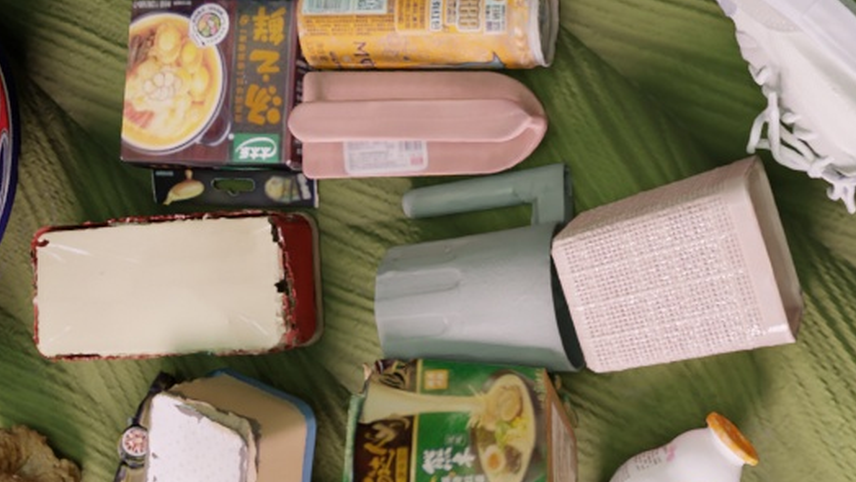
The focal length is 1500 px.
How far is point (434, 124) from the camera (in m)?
0.836
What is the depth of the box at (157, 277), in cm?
90.5
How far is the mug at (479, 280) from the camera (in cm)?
85.5
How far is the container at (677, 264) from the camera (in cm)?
80.8
